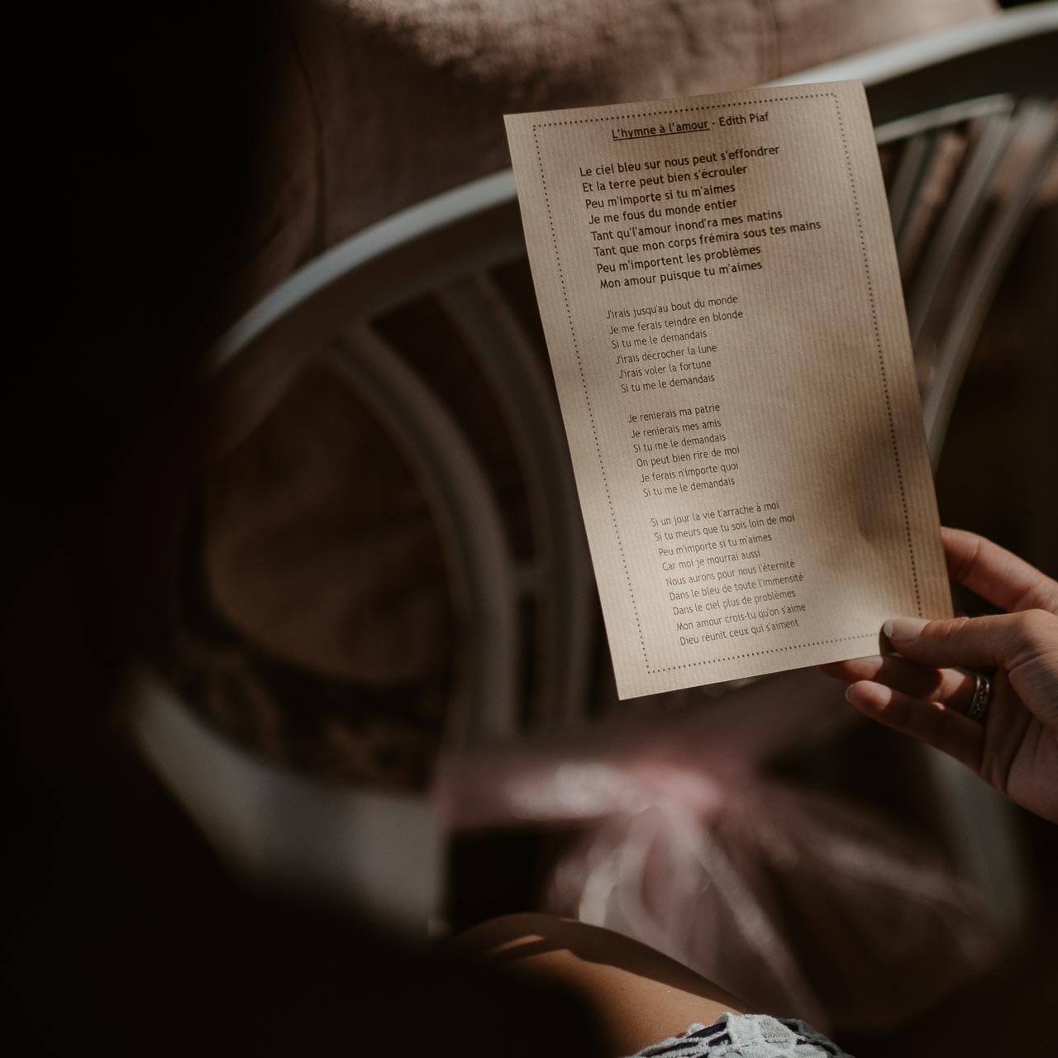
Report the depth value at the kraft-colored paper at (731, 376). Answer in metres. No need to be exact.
0.46 m
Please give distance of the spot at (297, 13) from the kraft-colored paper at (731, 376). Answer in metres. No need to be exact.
0.21 m
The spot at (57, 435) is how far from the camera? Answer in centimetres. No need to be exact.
58 cm
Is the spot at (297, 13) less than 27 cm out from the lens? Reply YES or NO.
NO
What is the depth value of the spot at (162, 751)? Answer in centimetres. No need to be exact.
67 cm
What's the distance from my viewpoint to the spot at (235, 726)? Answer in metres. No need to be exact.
0.68 m
